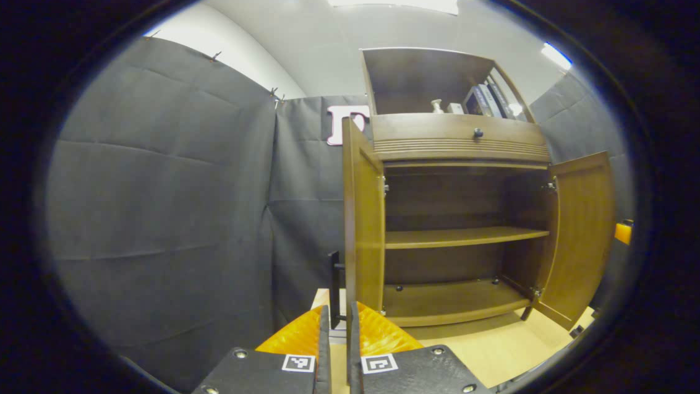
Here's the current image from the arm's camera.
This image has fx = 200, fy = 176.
- Distance between the pale box at <319, 299> and the brown shoe cabinet at <459, 145> please
Report lengths in metres.
- 0.796m
- is the brown shoe cabinet at <459, 145> closer than 0.21m to the camera
(yes/no)
- no
- farther from camera: the spot at pixel <214, 172> than the spot at pixel <205, 307>? (yes/no)
- yes
- Depth-wise, how much farther is the spot at pixel <287, 254> than the pale box at <319, 299>, in metres?
- 0.359m
- Give me the range from the camera to the spot at pixel <457, 222>. Report lengths in metres.
- 0.782m
- Could you estimate how far the spot at pixel <319, 91> is from the camera, in metres?
- 2.611m
- Quick one: depth of the spot at pixel <196, 99>, in metres?
- 0.586m
